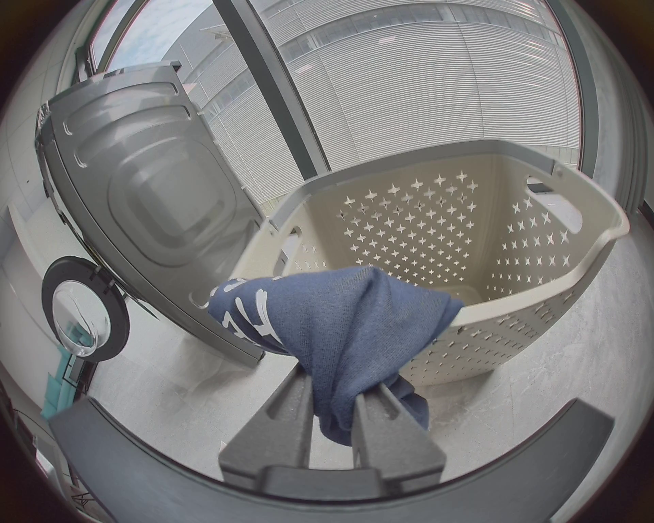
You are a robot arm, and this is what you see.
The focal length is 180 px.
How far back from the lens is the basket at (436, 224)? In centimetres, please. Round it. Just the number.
30
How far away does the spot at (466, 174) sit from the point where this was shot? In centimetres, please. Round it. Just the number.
23
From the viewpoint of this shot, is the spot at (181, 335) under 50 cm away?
No
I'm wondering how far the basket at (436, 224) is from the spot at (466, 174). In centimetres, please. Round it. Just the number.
11
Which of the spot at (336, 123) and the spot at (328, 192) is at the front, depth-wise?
spot at (328, 192)
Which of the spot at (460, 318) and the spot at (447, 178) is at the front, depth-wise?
spot at (460, 318)
